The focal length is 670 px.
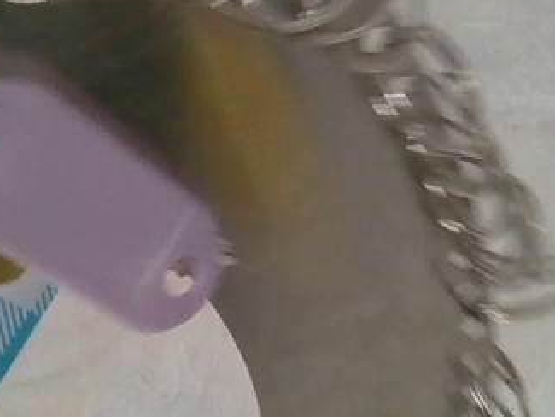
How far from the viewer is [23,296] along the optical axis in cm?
76.8

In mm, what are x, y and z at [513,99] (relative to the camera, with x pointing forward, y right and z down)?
(433, 143, -67)

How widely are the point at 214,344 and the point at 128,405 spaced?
0.315 ft

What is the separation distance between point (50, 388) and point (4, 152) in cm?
60.4

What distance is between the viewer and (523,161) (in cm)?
40.4

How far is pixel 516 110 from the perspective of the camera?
42.7 cm

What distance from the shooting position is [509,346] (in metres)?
0.35

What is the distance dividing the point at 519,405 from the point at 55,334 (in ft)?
1.60

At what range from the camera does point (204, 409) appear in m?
0.47

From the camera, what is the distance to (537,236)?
1.219 feet

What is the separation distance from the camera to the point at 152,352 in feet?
1.79

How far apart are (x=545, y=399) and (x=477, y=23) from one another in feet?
0.90

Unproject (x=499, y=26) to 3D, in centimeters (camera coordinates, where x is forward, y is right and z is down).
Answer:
(47.6, 14.8, -12.3)

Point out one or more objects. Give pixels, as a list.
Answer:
- lilac key (75, 204)

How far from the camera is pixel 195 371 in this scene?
0.50m
